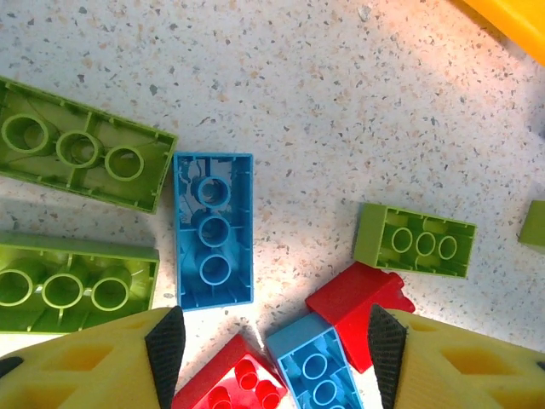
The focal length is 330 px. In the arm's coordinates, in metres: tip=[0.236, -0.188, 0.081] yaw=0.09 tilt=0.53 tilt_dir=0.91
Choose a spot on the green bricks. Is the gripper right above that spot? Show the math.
Green bricks: at (76, 154)
Going straight down, the gripper lands at: (232, 274)
Offset right in the picture: about -0.058 m
Offset up in the picture: about 0.050 m
Picture right, in the arm's axes = (cos(yaw), sin(yaw)) = (cos(0.09), sin(0.09)) = (0.996, 0.090)
Picture up, in the arm's axes = (-sin(yaw), cos(yaw)) = (-0.090, 0.996)
Move = offset right * picture right + offset up * picture up = -0.058 * (0.996, 0.090) + 0.050 * (-0.090, 0.996) = (-0.062, 0.045) m
Target = tip + move = (0.236, -0.188) + (-0.062, 0.045) = (0.174, -0.143) m
Length of the move = sqrt((-0.062)^2 + 0.045^2) = 0.077 m
Lined up (within 0.02 m)? 0.077 >= 0.02, so no
